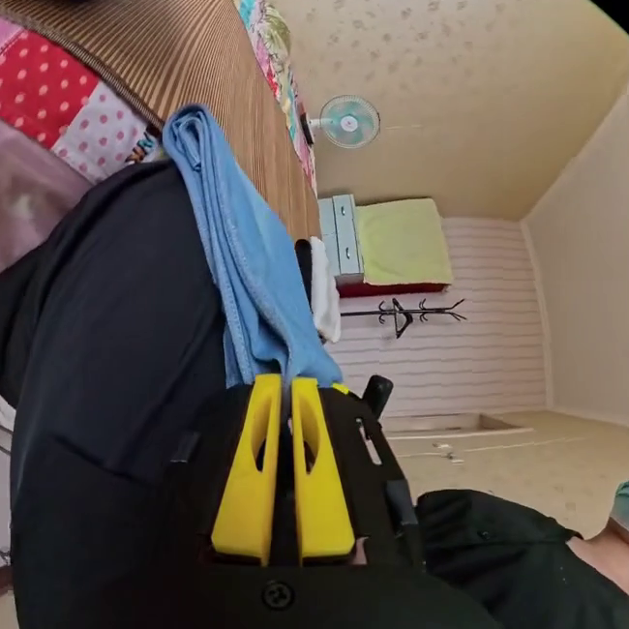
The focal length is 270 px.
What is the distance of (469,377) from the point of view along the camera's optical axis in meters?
2.761

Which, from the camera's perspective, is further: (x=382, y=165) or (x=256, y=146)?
(x=382, y=165)

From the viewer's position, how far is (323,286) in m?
1.017

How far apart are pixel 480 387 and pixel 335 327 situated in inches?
99.75

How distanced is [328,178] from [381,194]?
638 mm

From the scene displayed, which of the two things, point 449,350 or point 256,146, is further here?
point 449,350

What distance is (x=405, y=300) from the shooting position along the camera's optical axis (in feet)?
9.538

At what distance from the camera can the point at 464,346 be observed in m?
2.825

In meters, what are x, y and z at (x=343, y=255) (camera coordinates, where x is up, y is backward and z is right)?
(0.566, -2.635, 0.273)

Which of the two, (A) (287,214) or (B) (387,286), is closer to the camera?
(A) (287,214)

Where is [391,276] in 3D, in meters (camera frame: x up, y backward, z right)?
(0.397, -2.701, 0.760)

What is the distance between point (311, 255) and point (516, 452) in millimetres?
1623

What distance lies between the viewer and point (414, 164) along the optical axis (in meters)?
2.361

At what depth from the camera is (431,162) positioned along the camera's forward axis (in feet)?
7.561

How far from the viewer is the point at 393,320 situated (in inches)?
113.16

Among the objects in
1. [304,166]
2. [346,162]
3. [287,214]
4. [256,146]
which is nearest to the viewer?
[256,146]

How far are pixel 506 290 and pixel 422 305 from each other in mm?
1192

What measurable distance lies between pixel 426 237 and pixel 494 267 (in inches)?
42.49

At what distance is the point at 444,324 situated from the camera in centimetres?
287.9

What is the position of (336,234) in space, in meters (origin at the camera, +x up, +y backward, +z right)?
(0.788, -2.681, 0.216)

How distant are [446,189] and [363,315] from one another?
168.2cm

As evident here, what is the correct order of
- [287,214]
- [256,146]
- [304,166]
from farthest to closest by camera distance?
[304,166]
[287,214]
[256,146]

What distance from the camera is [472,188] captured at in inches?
102.66
